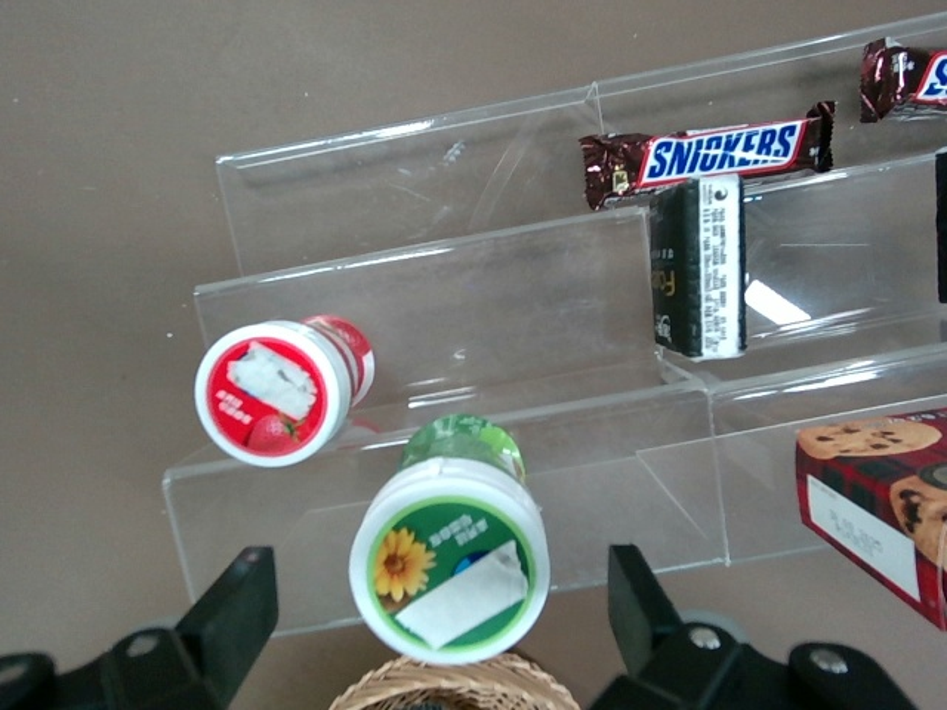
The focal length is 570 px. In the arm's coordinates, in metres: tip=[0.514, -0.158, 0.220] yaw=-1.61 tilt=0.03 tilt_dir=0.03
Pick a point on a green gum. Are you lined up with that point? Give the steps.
Green gum: at (449, 555)
Spot straight below the gripper: (444, 551)
Error right in the image ≈ 0.001 m
Error up in the image ≈ 0.001 m
Image right, in the arm's axes = (cos(yaw), sin(yaw)) = (cos(-1.61), sin(-1.61)) = (-0.039, -0.999)
Image up, in the arm's axes = (-sin(yaw), cos(yaw)) = (0.999, -0.039)
Move = error right · image right + error up · image up = 0.001 · (-0.039, -0.999) + 0.001 · (0.999, -0.039) = (0.001, -0.001) m
Goal = tip + move = (0.514, -0.158) + (0.001, -0.001) = (0.515, -0.159) m
Length of the move = √(0.001² + (-0.001)²) = 0.001 m
Lined up (within 0.02 m)? 0.001 < 0.02, so yes
